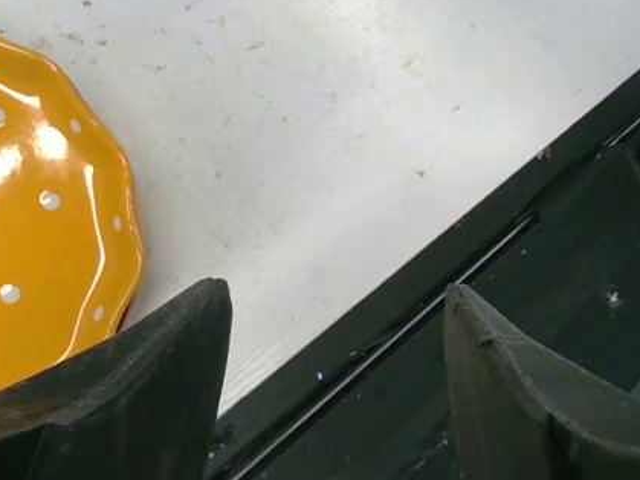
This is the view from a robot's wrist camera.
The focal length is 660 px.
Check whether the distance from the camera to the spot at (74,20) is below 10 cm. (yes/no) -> No.
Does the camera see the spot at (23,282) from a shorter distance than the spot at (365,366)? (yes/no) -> Yes.
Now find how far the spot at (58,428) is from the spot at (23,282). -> ~25 cm.
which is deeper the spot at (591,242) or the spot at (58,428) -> The spot at (591,242).
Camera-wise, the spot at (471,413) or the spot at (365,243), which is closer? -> The spot at (471,413).
